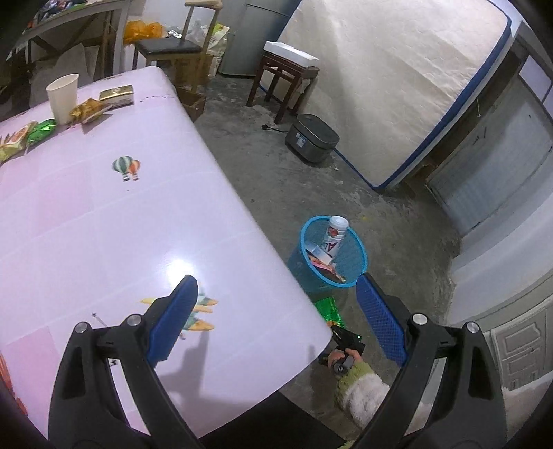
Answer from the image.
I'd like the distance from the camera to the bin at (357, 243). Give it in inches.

27.2 in

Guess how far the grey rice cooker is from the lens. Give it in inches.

43.3 in

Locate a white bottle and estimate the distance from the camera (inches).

(337, 230), 25.8 in

